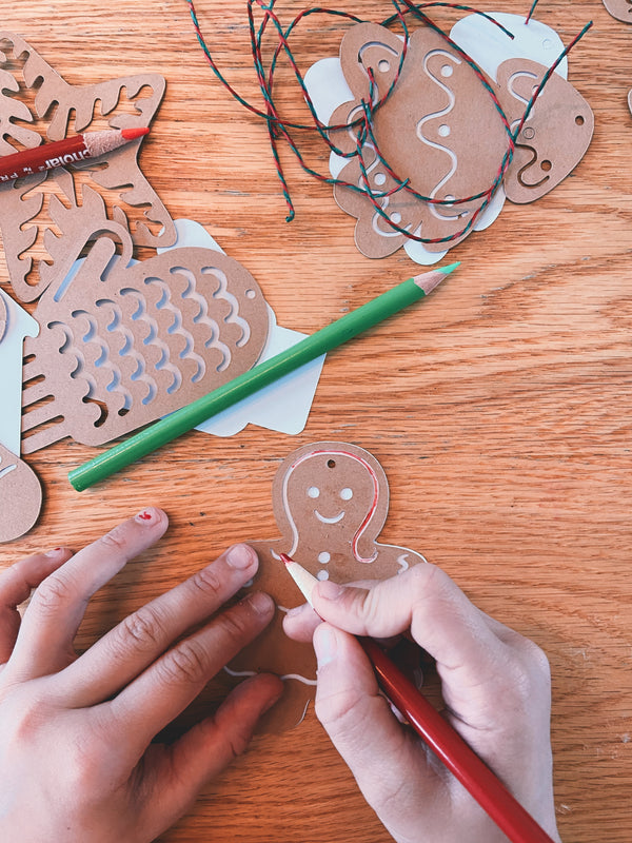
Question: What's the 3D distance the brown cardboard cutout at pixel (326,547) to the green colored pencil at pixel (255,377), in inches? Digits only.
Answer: 2.8

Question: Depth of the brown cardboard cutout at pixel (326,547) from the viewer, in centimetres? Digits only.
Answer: 30.1

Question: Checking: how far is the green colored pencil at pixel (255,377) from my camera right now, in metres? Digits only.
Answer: 0.303

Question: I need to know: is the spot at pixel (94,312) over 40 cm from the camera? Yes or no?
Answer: no

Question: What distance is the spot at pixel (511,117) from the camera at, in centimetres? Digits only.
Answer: 31.8

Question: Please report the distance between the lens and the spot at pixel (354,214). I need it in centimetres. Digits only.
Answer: 31.5

